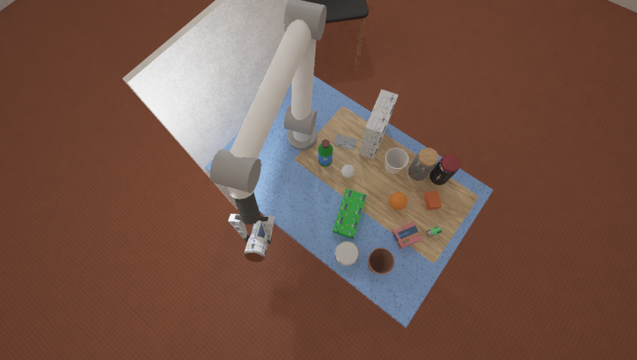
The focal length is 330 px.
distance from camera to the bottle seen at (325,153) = 1.22 m.
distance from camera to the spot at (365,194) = 1.25 m.
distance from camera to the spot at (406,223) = 1.24 m.
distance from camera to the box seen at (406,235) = 1.20 m.
